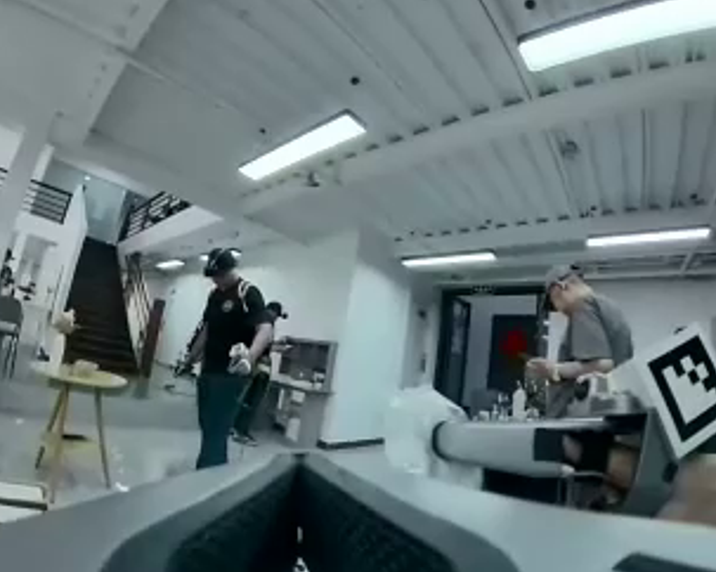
Prompt: Depth to the point at (x=150, y=223), please. Measure in feet. Tell me briefly.
Response: The depth is 17.5 ft.

Prompt: In this image, which is closer: the point at (x=232, y=166) or the point at (x=116, y=8)? Tell me briefly.
Response: That would be the point at (x=116, y=8).

Prompt: Looking at this photo, what's the depth of the point at (x=116, y=128), in feet? Tell me briefly.
Response: The depth is 9.0 ft.

Prompt: Range to the point at (x=599, y=180), in feet? Tell me briefly.
Response: The camera is 9.8 ft from the point at (x=599, y=180).

